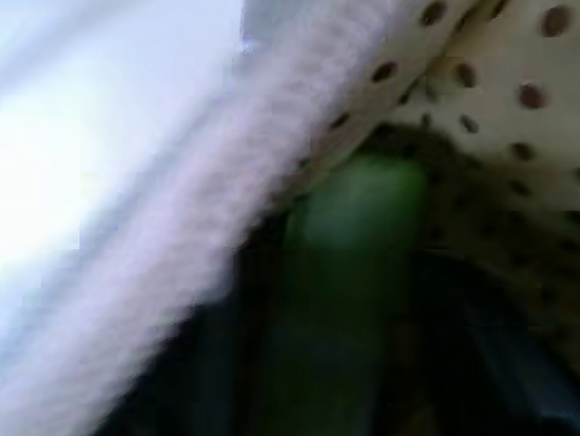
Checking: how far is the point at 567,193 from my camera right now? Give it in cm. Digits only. 6.9
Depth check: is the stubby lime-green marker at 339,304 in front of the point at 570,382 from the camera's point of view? No
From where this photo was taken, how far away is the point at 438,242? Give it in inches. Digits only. 3.4
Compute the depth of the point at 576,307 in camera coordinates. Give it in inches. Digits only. 2.9
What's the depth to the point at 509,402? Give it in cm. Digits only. 5.5
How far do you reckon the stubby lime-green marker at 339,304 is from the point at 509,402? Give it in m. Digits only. 0.031
